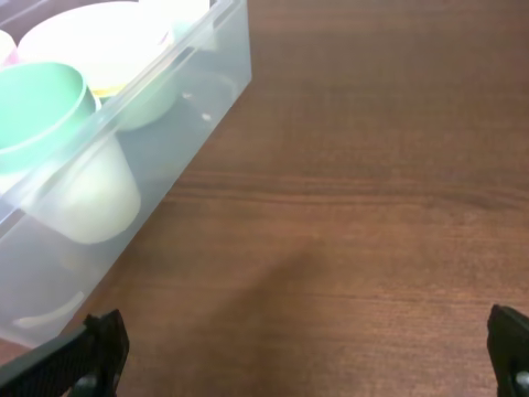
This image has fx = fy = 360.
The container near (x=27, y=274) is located 16.2cm from the end effector's fingertips.
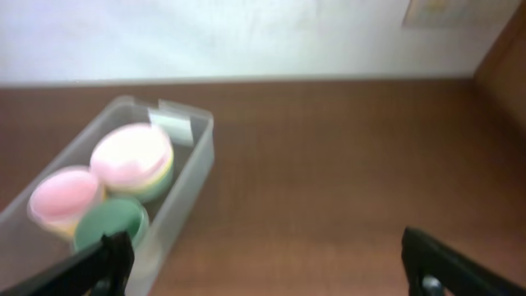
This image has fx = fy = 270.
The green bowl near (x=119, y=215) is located 27.7cm from the end effector's fingertips.
